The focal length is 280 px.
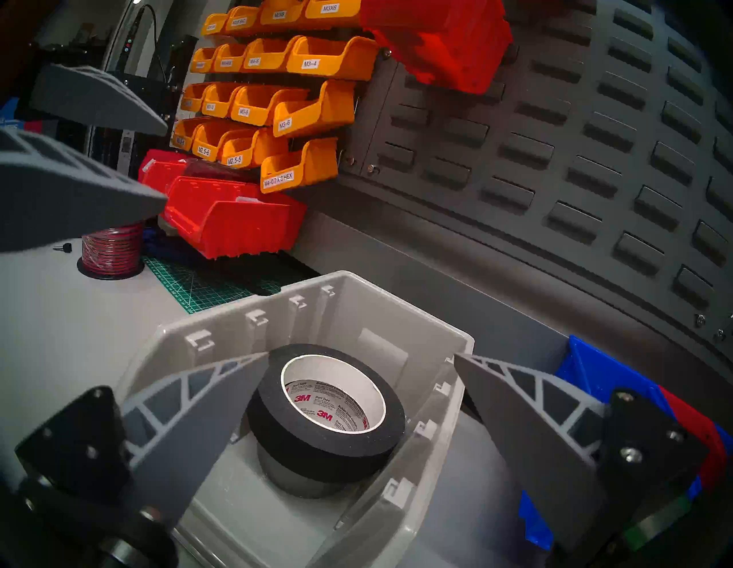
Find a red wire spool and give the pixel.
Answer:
[114,253]

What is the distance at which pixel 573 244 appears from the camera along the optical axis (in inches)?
10.30

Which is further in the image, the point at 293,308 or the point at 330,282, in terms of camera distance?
the point at 330,282

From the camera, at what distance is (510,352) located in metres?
0.278

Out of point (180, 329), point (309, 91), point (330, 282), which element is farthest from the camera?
point (309, 91)

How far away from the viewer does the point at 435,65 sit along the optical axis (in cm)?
23.9

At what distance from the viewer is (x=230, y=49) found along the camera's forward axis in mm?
412

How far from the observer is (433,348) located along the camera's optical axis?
26.6 centimetres

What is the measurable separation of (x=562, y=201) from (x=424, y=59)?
196mm

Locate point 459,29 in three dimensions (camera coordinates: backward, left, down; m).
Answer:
(-0.179, -0.075, -0.192)

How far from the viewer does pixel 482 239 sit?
0.312m

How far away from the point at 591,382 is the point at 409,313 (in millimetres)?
191

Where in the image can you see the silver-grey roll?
[285,475]

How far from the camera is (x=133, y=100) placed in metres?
0.110

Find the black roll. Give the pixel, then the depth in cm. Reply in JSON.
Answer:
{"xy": [328, 436], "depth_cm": 15.4}

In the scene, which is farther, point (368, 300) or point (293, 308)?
point (368, 300)

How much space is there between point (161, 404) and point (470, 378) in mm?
97

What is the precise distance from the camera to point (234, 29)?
14.93 inches

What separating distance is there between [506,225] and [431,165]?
0.372ft

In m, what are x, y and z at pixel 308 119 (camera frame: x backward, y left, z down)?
(-0.316, 0.064, -0.193)
